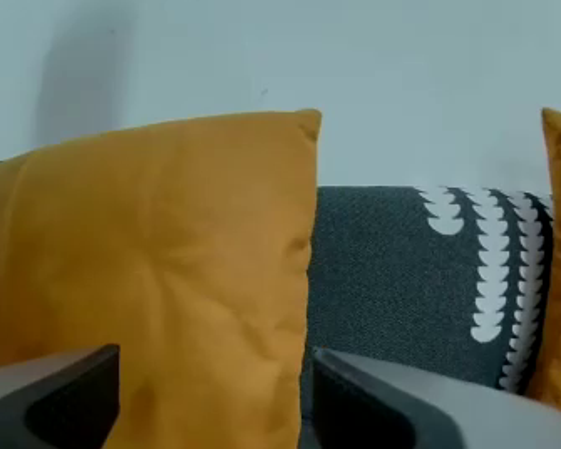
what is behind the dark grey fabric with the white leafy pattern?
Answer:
a plain, pale wall is behind it.
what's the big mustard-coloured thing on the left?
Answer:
it's a cushion with a plain, slightly wrinkled cover.
What distance is the spot at column 416, row 270 from the camera at in cm? Round it. Digits only.
Answer:
28
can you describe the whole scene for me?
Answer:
a plain mustard-orange cushion fills much of the left side, and the edge of another orange one shows at the far right. between them is dark grey fabric with a white leaf-like pattern, with a pale wall behind. the gripper's blurry dark-tipped fingers stick in along the bottom.
Distance from the spot at column 416, row 270 to the point at column 324, row 64 in cm? Round it. Digits only.
Answer:
26
